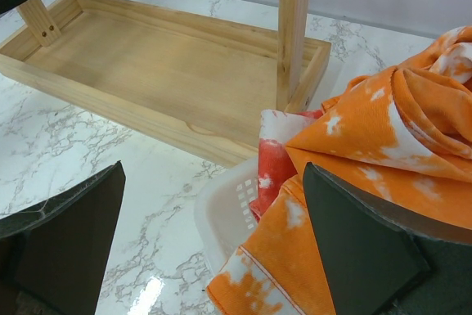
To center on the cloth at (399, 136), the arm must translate right.
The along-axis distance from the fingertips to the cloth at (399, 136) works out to 4 cm.
